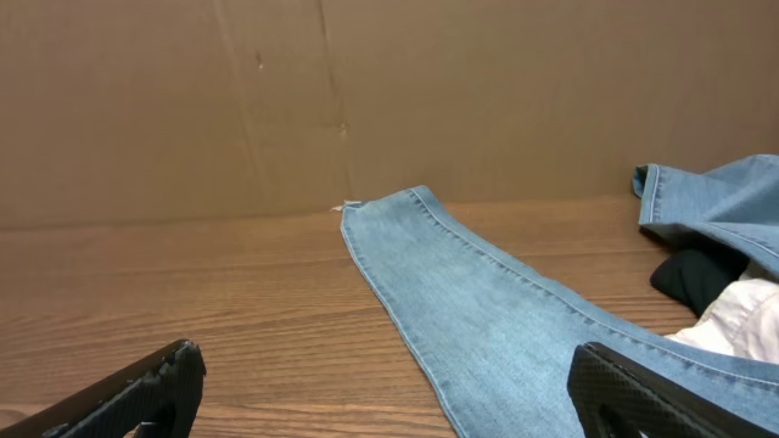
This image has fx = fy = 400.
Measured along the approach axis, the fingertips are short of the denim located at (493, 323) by 8.8 in.
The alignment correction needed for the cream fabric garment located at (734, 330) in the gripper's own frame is 10.0 in to the right and 4.8 in down.
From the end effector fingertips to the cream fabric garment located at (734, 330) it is 12.7 in.
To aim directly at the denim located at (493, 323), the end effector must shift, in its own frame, down.
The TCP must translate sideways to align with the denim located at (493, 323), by 3.9 in to the right.
